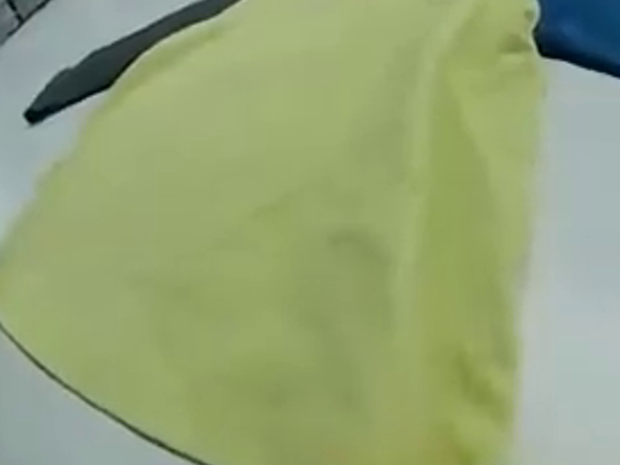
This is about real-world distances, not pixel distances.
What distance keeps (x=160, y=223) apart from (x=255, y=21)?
0.666 ft

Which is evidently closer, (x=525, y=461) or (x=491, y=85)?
(x=525, y=461)

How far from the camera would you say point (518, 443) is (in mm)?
113

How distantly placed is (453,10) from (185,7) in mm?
346

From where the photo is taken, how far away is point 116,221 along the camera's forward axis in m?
0.254

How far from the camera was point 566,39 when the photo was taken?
0.698ft

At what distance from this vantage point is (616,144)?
0.164 meters

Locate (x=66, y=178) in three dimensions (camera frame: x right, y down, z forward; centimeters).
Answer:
(-18.4, -4.1, 32.3)

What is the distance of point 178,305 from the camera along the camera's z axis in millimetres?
195

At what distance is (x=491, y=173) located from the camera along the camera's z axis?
0.172m

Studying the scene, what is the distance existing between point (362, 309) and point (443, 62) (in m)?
0.137

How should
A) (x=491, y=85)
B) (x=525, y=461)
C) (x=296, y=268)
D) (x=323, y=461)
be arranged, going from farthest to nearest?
(x=491, y=85) > (x=296, y=268) > (x=323, y=461) > (x=525, y=461)

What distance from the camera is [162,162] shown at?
0.894 feet

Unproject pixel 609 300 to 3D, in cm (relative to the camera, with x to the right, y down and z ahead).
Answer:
(9.2, 2.1, 12.6)

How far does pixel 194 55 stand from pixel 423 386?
0.321m

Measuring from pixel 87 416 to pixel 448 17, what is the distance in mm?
275

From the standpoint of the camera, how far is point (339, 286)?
0.545ft

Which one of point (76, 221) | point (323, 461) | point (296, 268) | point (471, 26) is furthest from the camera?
point (76, 221)

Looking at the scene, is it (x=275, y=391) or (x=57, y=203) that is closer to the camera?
(x=275, y=391)

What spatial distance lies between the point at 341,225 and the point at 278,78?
0.137 m

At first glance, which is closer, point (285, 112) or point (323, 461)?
point (323, 461)

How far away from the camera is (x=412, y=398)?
131mm

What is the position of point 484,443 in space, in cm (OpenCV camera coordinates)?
(4.5, 5.8, 11.5)
